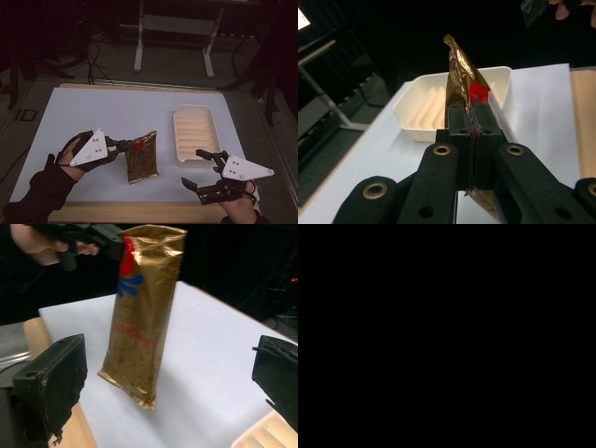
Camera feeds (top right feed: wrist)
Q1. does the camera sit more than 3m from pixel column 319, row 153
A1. Nope

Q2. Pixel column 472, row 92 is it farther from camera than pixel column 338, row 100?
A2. Nope

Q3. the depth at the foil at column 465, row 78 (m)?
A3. Approximately 0.12m

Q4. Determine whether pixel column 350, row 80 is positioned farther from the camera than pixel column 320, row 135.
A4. Yep

